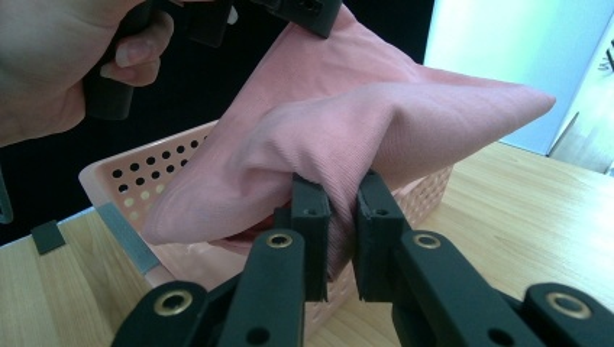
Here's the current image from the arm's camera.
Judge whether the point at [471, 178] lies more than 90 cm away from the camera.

No

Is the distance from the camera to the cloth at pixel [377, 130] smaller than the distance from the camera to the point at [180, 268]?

Yes

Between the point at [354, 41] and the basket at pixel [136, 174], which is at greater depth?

Looks like the basket at pixel [136, 174].

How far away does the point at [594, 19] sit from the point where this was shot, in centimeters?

About 121.7 cm from the camera.

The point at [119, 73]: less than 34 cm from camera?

Yes

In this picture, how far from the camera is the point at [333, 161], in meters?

The point at [333, 161] sits about 0.087 m away.

